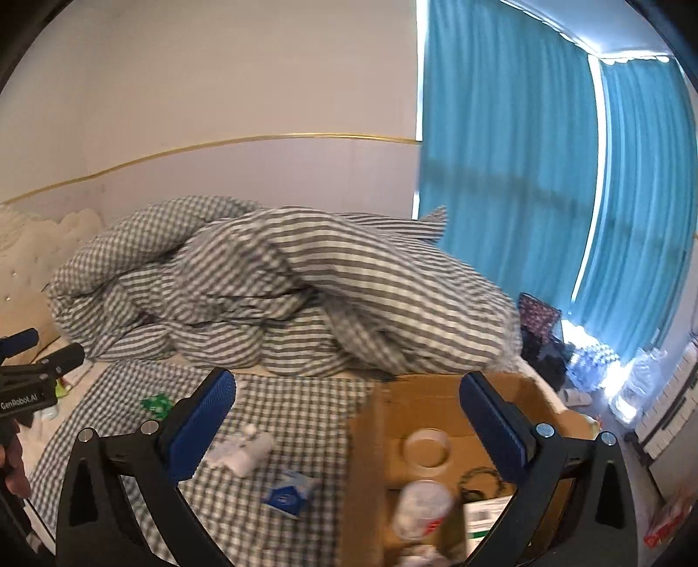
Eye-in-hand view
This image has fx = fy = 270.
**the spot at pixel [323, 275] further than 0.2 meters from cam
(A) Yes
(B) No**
(A) Yes

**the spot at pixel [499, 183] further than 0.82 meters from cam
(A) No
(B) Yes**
(B) Yes

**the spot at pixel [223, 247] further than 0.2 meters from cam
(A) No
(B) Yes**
(B) Yes

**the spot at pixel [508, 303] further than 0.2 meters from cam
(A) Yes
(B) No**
(A) Yes

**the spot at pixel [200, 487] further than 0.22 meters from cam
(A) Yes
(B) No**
(A) Yes

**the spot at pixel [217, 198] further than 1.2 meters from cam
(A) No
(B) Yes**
(A) No

